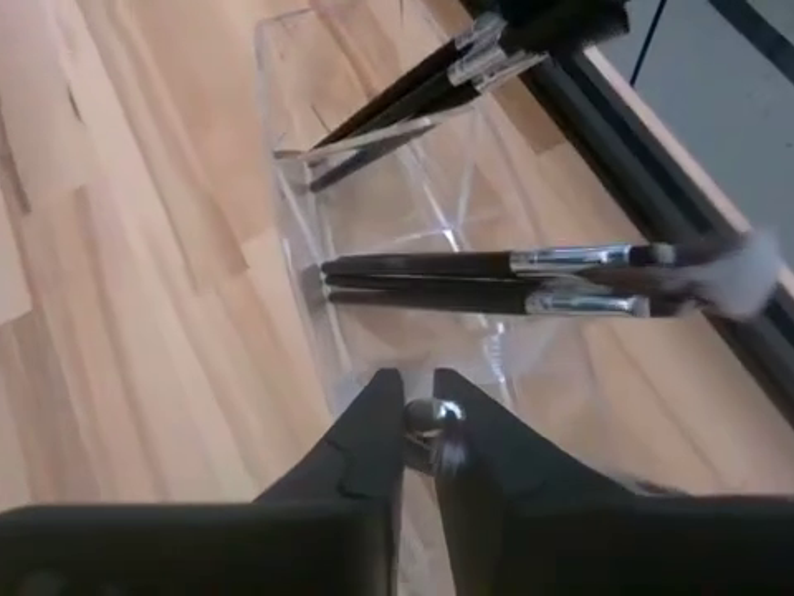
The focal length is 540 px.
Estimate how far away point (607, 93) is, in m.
0.232
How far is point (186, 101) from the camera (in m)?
0.273
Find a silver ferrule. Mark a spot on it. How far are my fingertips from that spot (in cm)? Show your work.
Where the fingertips would meet: at (418, 392), depth ≈ 10.9 cm
Silver ferrule: at (566, 259), depth ≈ 13.5 cm
Forward = object depth - fingertip depth = 13.5 - 10.9 = 2.6 cm
Right of the fingertips ≈ 4.0 cm
Down from the fingertips ≈ -2.9 cm
Straight-line distance = √(forward² + right² + down²) = √(2.6² + 4.0² + (-2.9)²) = 5.6 cm
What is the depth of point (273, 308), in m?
0.233
